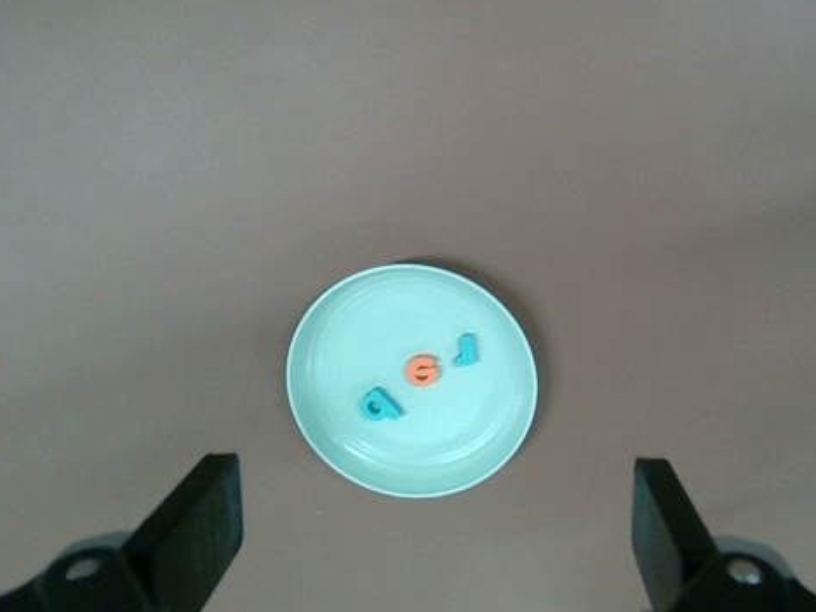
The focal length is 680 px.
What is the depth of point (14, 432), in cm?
58.9
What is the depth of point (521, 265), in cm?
52.7
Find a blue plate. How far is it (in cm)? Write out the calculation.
Location: (404, 426)
Endpoints: (287, 380), (536, 380)
Size in the image = 536 - 287 = 249 px
True size: about 19.8 cm
Depth = focal length * true size / size in the image = 680 * 19.8 / 249 = 54.1 cm
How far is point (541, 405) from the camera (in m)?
0.552
